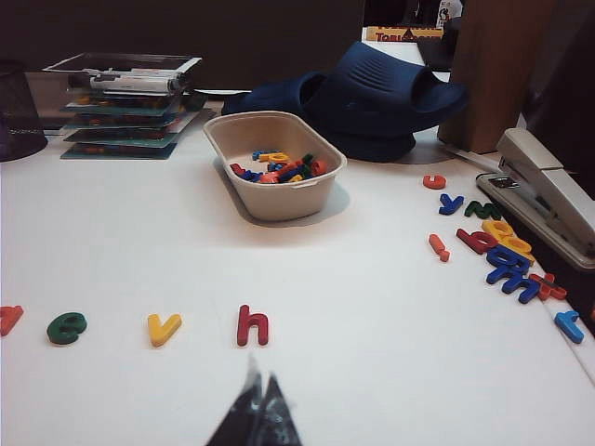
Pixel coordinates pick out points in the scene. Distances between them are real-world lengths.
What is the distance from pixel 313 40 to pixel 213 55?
15.4 centimetres

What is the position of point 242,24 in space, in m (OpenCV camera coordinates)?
(-0.089, -0.288, 0.621)

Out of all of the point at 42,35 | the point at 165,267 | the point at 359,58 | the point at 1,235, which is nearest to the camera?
the point at 165,267

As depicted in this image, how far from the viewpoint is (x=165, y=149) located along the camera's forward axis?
0.538m

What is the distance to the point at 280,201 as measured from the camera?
370 mm

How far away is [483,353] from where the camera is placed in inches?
10.71

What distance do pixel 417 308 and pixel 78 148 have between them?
0.450 m

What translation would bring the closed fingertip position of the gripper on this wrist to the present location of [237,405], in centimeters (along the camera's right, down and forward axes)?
(-2.8, 6.6, 14.3)

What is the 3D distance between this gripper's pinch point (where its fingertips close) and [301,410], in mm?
158

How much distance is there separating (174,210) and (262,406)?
1.161 ft

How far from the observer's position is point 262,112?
1.653ft

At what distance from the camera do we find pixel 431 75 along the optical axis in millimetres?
497

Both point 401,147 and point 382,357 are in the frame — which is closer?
point 382,357

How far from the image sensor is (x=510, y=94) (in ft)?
1.623

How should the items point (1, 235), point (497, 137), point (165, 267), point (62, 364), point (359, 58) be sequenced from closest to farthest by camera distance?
point (62, 364)
point (165, 267)
point (1, 235)
point (359, 58)
point (497, 137)

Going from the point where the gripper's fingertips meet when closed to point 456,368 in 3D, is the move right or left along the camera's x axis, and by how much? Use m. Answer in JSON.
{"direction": "right", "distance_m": 0.104}

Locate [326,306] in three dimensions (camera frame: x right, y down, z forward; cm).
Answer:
(1.7, 6.1, 30.6)

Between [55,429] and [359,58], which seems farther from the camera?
[359,58]

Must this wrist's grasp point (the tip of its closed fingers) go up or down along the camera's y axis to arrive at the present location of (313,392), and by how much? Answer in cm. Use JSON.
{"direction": "down", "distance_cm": 6.2}

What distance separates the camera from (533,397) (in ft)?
0.805

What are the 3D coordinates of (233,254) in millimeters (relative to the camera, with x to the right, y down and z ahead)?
(-58, 27, 356)

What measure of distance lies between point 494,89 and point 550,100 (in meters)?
0.075

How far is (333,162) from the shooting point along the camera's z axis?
415 millimetres

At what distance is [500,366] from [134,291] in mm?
258

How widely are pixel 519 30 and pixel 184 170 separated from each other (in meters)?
0.394

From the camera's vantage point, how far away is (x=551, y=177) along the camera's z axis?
366mm

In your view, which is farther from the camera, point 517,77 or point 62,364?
point 517,77
